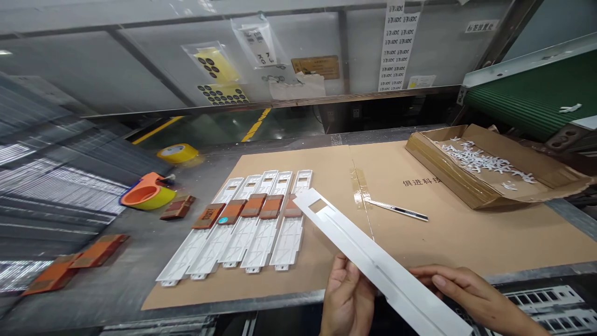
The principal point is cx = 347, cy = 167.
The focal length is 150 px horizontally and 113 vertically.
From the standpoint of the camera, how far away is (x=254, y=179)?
1.634 ft

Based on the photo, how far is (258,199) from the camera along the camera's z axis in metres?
0.416

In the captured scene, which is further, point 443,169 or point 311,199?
point 443,169

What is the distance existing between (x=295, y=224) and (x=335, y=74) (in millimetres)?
622

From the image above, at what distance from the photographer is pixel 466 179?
368 millimetres

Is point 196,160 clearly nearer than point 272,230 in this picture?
No

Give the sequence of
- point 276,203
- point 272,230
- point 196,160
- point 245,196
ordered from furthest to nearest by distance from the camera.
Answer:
point 196,160 → point 245,196 → point 276,203 → point 272,230

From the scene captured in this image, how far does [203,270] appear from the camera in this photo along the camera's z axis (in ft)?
1.020

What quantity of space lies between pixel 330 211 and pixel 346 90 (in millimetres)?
557

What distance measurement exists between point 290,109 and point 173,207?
230.2 centimetres

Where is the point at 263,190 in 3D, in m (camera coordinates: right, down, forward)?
(-0.260, 0.093, 0.461)

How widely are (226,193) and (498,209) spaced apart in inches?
30.26

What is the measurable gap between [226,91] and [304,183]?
0.499m

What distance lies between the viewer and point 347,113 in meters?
0.892

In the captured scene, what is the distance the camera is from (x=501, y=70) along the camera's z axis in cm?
46.7

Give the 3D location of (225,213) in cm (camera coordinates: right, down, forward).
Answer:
(-31.8, 16.0, 38.9)

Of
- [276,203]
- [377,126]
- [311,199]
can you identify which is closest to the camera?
[311,199]

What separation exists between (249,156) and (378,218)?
594mm

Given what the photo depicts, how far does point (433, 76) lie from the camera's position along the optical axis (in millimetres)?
524

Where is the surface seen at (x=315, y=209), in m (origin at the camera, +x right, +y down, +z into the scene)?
(-0.059, 0.105, 0.282)

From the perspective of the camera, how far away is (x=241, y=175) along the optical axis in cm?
52.4

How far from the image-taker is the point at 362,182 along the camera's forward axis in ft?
1.506

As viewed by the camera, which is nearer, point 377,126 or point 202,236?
point 202,236
